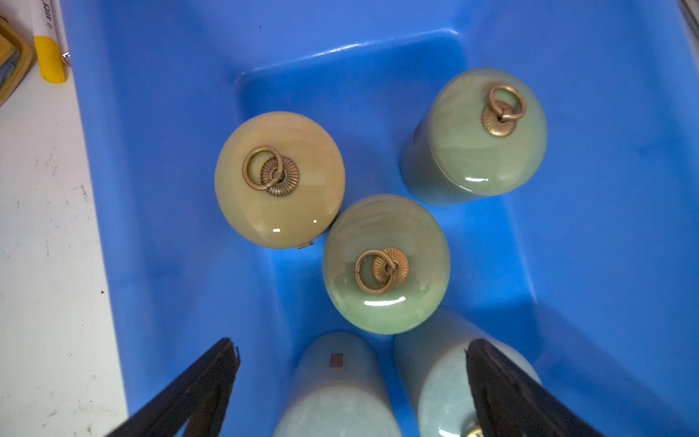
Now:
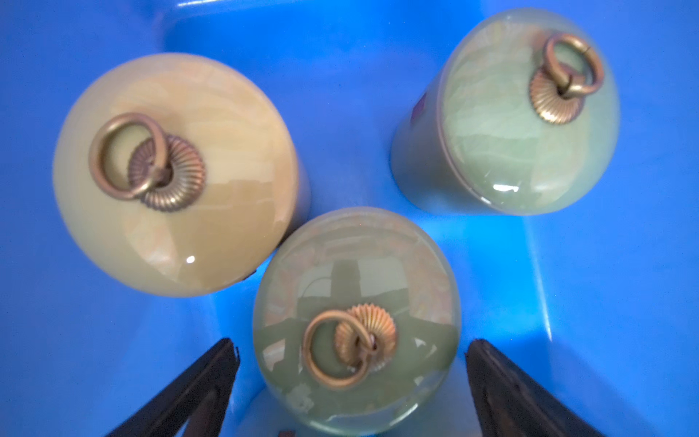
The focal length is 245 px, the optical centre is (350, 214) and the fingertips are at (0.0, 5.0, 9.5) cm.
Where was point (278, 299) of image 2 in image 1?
[338, 246]
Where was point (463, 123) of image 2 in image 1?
[443, 140]
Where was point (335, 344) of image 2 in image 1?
[373, 270]
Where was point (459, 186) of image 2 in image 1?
[445, 180]
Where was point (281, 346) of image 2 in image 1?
[343, 269]
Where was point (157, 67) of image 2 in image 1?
[274, 119]
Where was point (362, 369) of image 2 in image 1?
[389, 283]
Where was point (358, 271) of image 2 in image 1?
[385, 229]
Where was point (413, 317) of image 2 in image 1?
[419, 257]
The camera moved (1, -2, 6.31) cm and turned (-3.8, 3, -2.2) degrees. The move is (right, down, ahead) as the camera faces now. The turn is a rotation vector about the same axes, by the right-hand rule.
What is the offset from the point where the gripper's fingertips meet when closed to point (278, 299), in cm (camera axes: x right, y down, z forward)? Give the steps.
Match in image 1: (338, 246)
Lens distortion: small
With the camera's turn undone = (338, 246) rotated by (3.8, -3, 2.2) degrees = (324, 229)
Disparity in y = 229 - 299 = -70 px
Pixels from centre = 229 - 214 = 15 px
Depth = (focal length · move down - pixels from centre · move ahead) / disparity = (245 · (-2) - 15 · 6.31) / (-70) = (-490 - 94.65) / (-70) = -584.65 / (-70) = 8.4 cm
Right of the camera ≈ -2.5 cm
Down from the camera ≈ 2.7 cm
From the fingertips = (right, down, depth) - fingertips = (-2.5, 2.7, 8.4) - (0.0, 5.0, 9.5) = (-2.5, -2.3, -1.1) cm
Between the fingers? no
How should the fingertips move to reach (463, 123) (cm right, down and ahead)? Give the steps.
Match in image 1: (443, 140)
Lens distortion: small
With the camera's turn undone = (443, 140) rotated by (3.8, -3, 2.2) degrees = (434, 127)
Disparity in x = 434 - 463 = -29 px
Pixels from centre = 434 - 350 = 84 px
Depth = (focal length · move right - pixels from centre · move ahead) / disparity = (245 · 1 - 84 · 6.31) / (-29) = (245 - 530.04) / (-29) = -285.04 / (-29) = 9.8 cm
Right of the camera ≈ 4.5 cm
Down from the camera ≈ -3.4 cm
From the fingertips = (right, down, depth) - fingertips = (4.5, -3.4, 9.8) - (0.0, 5.0, 9.5) = (4.5, -8.4, 0.3) cm
Between the fingers? no
